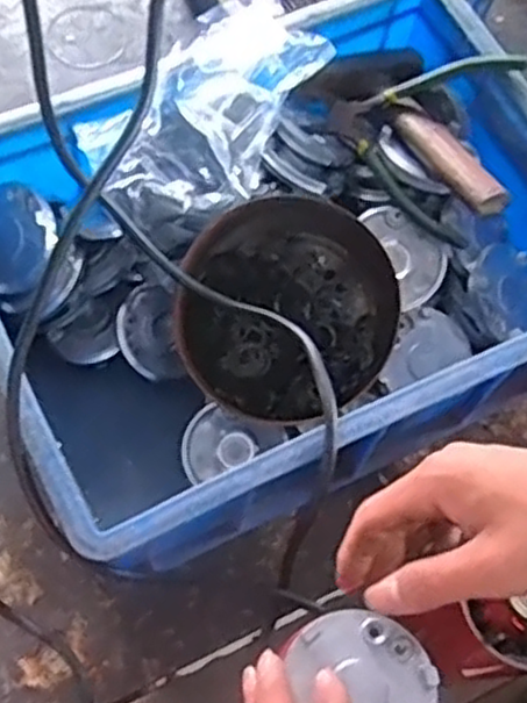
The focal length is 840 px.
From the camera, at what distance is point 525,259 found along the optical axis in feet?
2.123

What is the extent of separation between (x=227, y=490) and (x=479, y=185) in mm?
271

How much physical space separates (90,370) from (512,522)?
1.135 feet

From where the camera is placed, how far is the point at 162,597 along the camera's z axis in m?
0.578

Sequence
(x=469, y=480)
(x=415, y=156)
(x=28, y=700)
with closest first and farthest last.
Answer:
(x=469, y=480) → (x=28, y=700) → (x=415, y=156)

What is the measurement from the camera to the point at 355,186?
653 mm

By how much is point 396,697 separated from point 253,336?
10.48 inches

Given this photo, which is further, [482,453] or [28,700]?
[28,700]

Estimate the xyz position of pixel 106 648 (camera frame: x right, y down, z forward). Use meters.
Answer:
(-0.108, 0.205, 0.563)

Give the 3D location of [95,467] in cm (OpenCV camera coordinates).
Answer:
(-11.9, 8.3, 59.1)

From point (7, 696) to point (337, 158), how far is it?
446 millimetres

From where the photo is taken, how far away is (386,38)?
2.218ft

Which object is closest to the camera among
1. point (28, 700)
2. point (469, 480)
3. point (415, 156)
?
point (469, 480)

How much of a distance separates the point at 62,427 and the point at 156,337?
9.4cm

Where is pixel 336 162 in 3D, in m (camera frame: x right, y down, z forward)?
(0.053, -0.139, 0.639)

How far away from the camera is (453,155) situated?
0.589 m

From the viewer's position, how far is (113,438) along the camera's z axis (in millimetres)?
601

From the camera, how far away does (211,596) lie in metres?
0.578

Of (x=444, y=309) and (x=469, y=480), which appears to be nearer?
(x=469, y=480)

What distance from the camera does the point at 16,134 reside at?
0.566 metres

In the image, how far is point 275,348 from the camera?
0.581m

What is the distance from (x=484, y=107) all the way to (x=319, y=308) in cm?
19.4

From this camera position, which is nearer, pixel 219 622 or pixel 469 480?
pixel 469 480
